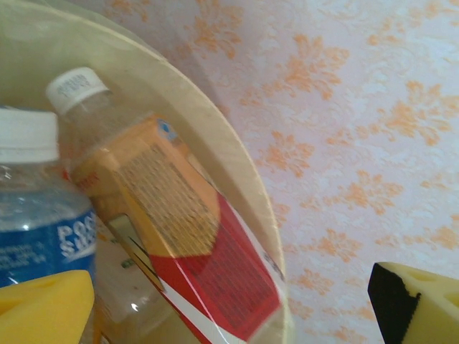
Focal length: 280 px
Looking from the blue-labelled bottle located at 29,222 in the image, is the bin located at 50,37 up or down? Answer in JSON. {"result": "up"}
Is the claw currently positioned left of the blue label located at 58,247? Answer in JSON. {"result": false}
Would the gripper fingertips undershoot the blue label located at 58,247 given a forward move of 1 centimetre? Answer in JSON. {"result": true}
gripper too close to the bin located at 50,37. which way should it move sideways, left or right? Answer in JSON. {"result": "right"}
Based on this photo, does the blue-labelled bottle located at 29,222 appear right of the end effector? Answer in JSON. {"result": false}
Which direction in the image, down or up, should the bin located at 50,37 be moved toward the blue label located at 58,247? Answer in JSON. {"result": "down"}
